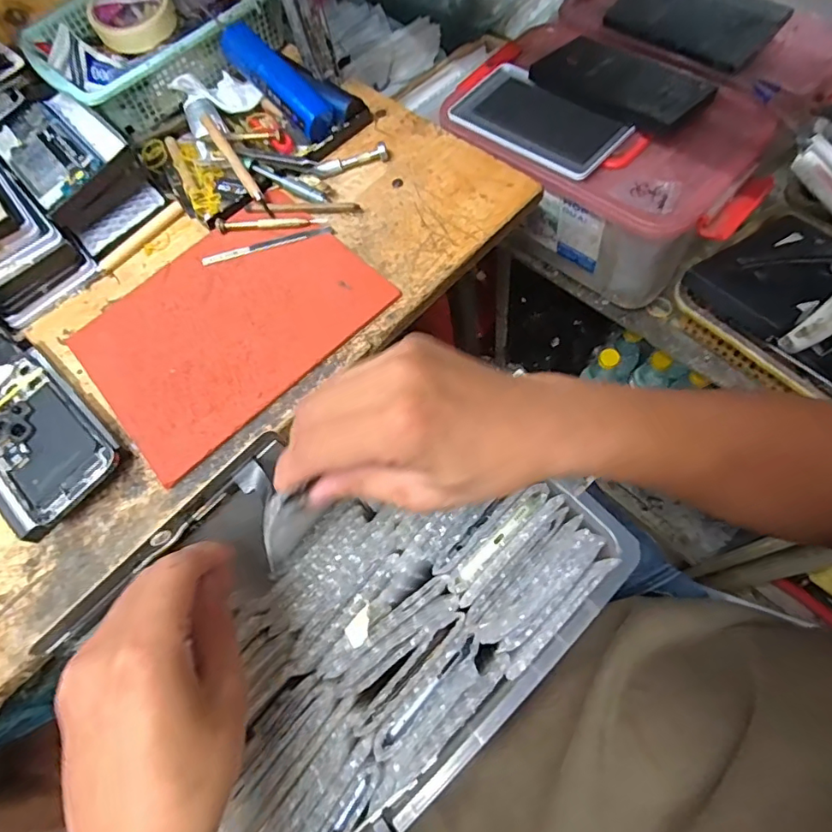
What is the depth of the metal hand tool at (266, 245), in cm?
50.4
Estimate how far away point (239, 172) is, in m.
0.511
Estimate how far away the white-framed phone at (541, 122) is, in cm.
56.1
